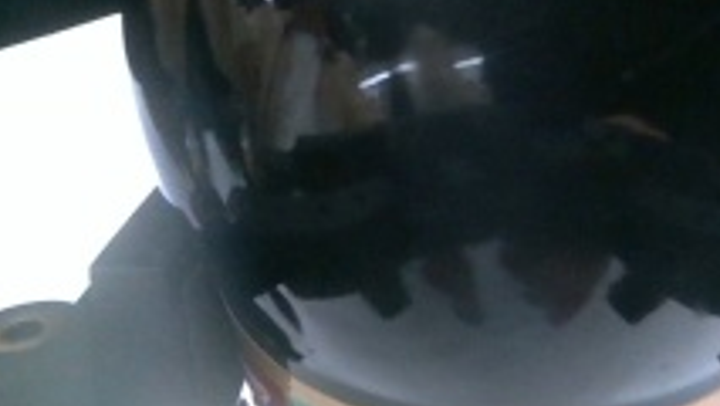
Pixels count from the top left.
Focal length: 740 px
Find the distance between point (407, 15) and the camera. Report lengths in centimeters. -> 4.4
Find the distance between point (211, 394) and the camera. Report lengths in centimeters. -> 7.9
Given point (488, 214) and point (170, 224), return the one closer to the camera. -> point (488, 214)
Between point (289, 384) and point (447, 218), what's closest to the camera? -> point (447, 218)
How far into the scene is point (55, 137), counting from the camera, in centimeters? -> 35.2
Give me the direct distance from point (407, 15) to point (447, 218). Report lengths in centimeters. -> 1.4
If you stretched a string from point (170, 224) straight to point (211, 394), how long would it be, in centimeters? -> 1.8
